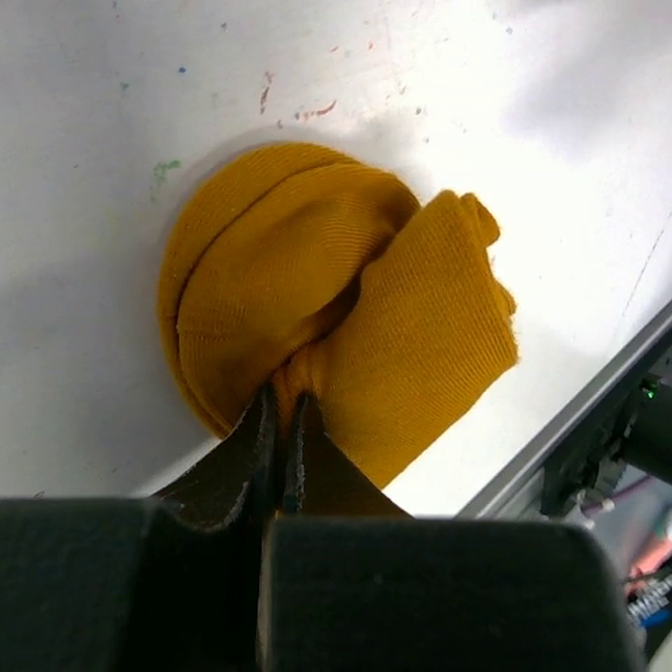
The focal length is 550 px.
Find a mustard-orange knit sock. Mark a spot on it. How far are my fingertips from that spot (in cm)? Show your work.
Where the fingertips would meet: pixel (289, 404), depth ≈ 14.9 cm
Mustard-orange knit sock: pixel (311, 279), depth ≈ 13.2 cm
Forward = object depth − fingertip depth = 13.2 − 14.9 = -1.7 cm
Right of the fingertips ≈ 0.6 cm
Down from the fingertips ≈ -3.2 cm
Straight-line distance = √(forward² + right² + down²) = √((-1.7)² + 0.6² + (-3.2)²) = 3.7 cm
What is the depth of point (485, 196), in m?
0.200
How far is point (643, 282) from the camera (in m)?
0.347
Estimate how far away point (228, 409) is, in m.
0.143
